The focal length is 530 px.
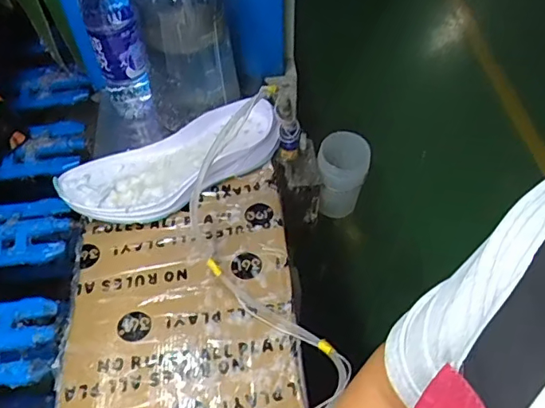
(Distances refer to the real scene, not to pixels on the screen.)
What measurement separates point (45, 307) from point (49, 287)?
283 mm

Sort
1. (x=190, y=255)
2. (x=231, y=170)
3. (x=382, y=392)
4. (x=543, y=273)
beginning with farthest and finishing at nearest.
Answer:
(x=231, y=170), (x=190, y=255), (x=382, y=392), (x=543, y=273)

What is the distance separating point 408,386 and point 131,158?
0.434 m

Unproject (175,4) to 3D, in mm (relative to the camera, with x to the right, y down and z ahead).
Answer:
(-108, -222, 589)

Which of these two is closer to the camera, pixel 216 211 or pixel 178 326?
pixel 178 326

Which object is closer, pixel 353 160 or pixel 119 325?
pixel 119 325

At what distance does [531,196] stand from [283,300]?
318 millimetres

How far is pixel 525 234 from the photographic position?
274 millimetres

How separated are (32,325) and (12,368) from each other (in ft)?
0.171

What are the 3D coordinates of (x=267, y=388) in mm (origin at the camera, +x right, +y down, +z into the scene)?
(-5, 176, 504)

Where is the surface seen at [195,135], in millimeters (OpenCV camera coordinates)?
(-97, -87, 669)

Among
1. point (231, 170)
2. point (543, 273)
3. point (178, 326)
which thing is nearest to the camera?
point (543, 273)

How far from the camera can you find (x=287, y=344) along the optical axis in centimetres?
53.0

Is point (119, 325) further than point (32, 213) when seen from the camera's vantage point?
No

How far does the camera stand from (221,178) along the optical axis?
0.653 metres

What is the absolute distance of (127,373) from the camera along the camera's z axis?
513 millimetres

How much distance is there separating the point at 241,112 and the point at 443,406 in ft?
1.140

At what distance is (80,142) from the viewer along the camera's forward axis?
757mm

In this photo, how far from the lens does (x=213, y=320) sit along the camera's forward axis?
54.3 centimetres

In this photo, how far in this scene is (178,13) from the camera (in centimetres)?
59.6

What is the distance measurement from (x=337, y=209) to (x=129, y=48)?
38.1 cm

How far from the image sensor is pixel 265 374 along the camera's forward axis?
0.512 m

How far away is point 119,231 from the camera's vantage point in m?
0.612
